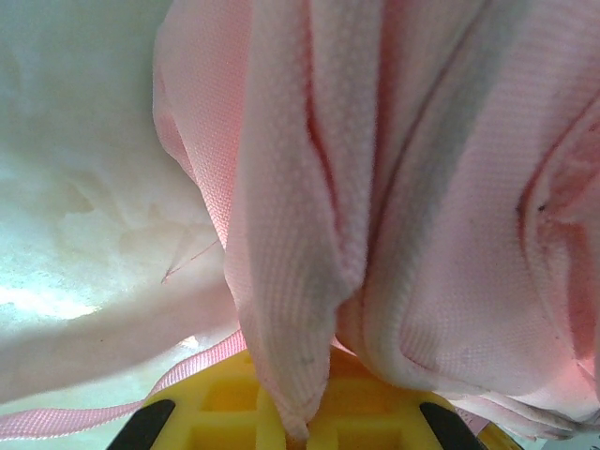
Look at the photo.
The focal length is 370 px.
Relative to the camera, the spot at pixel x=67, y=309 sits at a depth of 11.7 centimeters.
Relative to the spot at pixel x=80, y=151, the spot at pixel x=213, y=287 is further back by 4.0 centimeters.
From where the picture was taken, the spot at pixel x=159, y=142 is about 11.2 centimeters away.
